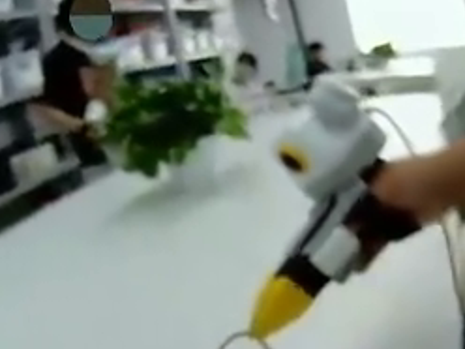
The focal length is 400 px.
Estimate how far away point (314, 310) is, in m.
0.447
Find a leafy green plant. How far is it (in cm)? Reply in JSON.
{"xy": [158, 122], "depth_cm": 85.5}
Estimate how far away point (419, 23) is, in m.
4.091
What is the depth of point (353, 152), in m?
0.269
